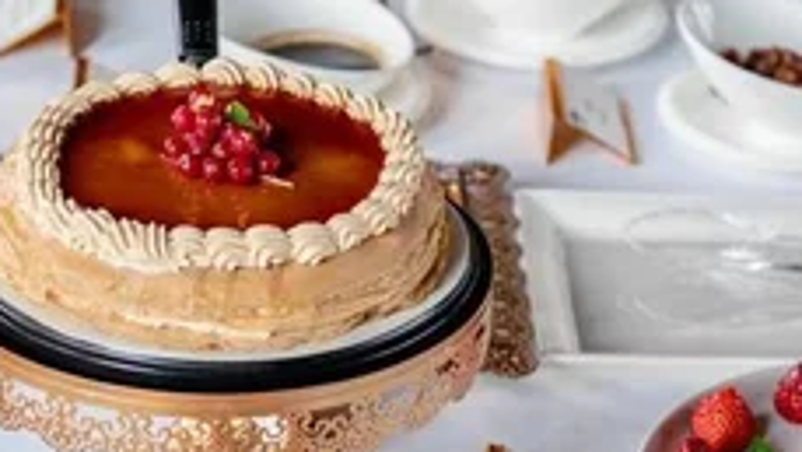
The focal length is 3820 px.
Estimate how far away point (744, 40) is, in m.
2.375
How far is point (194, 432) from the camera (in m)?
1.713
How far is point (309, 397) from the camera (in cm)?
170.3
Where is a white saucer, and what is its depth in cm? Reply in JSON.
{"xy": [506, 54], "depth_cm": 244.8}
